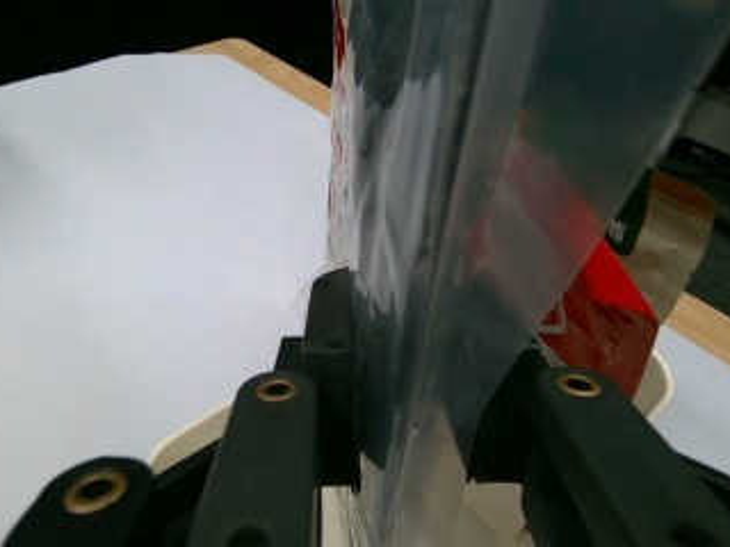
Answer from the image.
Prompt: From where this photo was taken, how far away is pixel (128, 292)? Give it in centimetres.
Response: 36.6

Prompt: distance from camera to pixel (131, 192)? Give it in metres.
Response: 0.447

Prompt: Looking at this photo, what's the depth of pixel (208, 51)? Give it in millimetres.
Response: 689

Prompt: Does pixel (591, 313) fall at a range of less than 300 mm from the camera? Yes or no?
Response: yes

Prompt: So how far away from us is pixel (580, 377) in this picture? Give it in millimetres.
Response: 74

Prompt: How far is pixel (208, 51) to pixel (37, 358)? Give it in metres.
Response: 0.520

